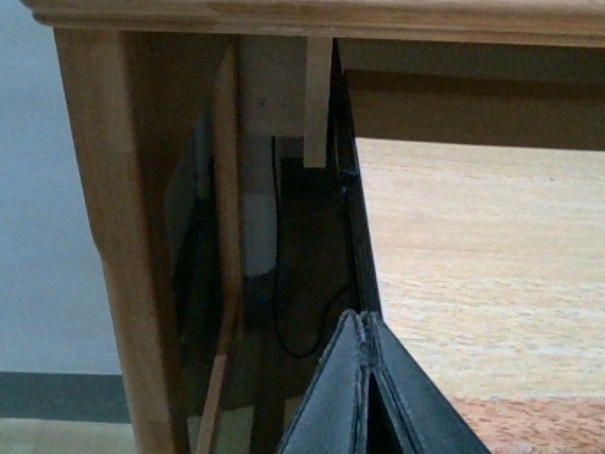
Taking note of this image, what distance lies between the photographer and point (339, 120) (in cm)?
33.0

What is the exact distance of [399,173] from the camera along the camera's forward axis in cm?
28.0

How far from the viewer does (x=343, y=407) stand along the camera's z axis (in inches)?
2.96

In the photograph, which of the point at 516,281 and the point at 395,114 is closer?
the point at 516,281

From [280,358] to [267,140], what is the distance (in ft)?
1.306

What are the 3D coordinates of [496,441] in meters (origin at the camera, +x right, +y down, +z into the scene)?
(0.046, 0.050, 0.135)

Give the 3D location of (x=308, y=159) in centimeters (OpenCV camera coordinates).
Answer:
(0.4, -3.9, 33.0)

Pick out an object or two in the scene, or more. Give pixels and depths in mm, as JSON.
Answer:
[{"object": "desk leg", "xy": [121, 264], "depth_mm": 373}]

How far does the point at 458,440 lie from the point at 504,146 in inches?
10.45

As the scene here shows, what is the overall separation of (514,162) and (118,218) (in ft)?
0.760

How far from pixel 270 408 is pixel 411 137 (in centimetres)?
74.4

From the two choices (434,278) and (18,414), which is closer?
(434,278)

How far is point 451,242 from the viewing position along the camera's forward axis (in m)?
0.234

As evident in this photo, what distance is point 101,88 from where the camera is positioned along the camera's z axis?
30.4cm

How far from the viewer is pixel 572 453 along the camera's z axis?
13.7 cm

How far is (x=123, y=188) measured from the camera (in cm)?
34.1

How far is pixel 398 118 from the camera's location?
33.1cm

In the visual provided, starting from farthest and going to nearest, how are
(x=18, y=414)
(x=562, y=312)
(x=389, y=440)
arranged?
(x=18, y=414) > (x=562, y=312) > (x=389, y=440)
